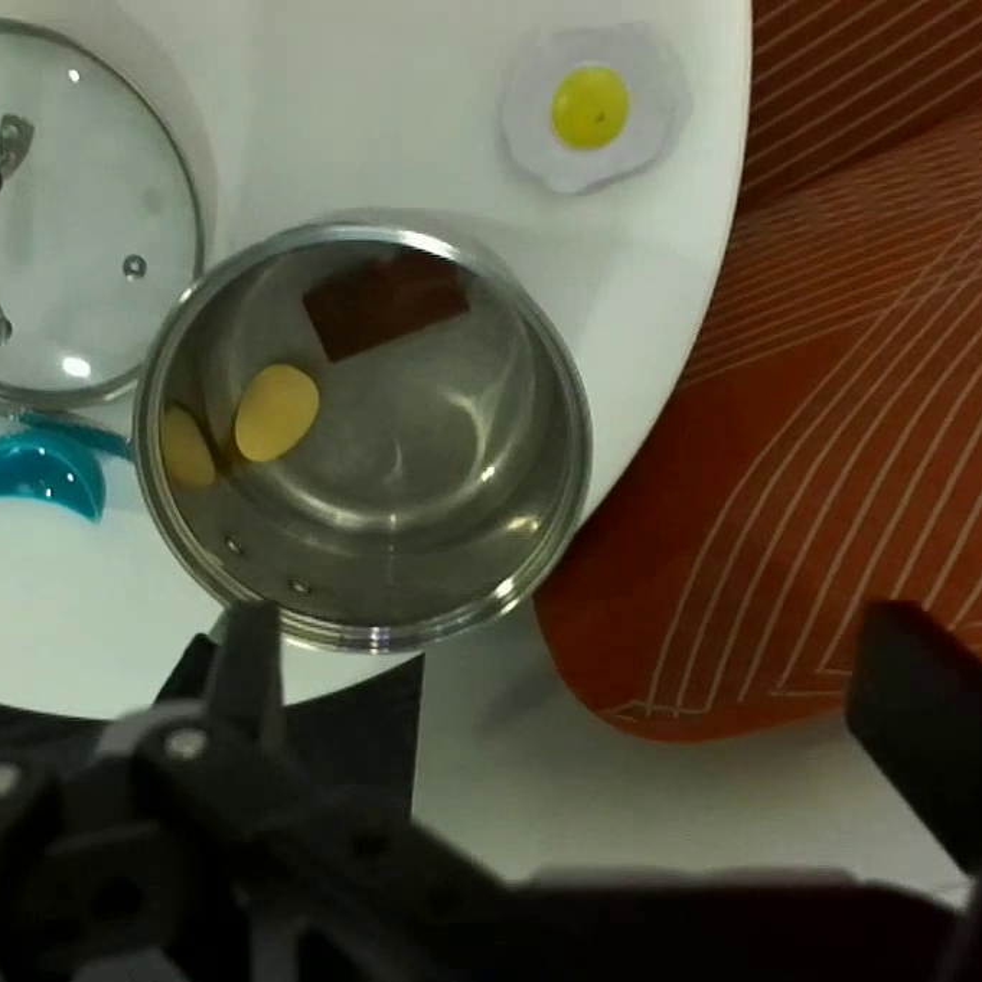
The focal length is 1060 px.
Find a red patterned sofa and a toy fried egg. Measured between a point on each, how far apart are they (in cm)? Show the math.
Red patterned sofa: at (963, 391), depth ≈ 47.4 cm
Toy fried egg: at (591, 110), depth ≈ 43.1 cm
Difference across the image ≈ 20.7 cm
Depth difference = 47.4 − 43.1 = 4.3 cm
Total distance = √(difference across the image² + depth difference²) = √(20.7² + 4.3²) = 21.1 cm
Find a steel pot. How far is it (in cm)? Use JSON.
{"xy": [430, 535], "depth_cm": 50.5}
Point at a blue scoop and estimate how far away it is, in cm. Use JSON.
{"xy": [33, 470], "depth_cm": 50.8}
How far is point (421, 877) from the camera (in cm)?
8.7
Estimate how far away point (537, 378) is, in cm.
47.0
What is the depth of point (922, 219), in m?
0.575
